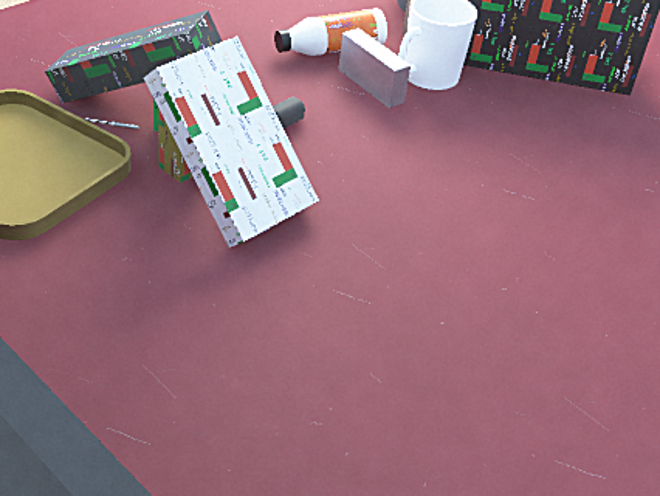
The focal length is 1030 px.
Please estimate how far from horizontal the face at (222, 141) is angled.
44°
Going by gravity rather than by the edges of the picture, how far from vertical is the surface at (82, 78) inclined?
0°
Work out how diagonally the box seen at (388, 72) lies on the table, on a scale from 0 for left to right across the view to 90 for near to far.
53°
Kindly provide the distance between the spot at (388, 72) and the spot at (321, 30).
5.3 inches
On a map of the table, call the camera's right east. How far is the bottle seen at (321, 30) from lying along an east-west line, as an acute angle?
25°
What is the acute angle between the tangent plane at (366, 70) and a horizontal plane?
90°
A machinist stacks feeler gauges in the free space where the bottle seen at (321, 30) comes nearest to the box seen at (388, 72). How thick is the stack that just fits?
0.8 inches
